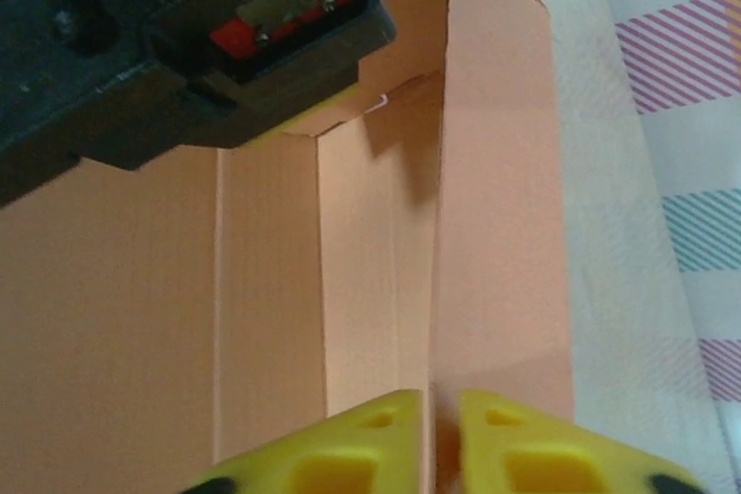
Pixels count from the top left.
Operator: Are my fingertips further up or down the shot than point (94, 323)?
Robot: down
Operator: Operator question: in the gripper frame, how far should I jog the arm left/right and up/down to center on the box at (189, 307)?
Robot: left by 71 mm, then down by 23 mm
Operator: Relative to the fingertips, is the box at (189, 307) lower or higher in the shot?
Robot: higher
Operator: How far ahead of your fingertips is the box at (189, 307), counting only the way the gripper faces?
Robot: 62 mm
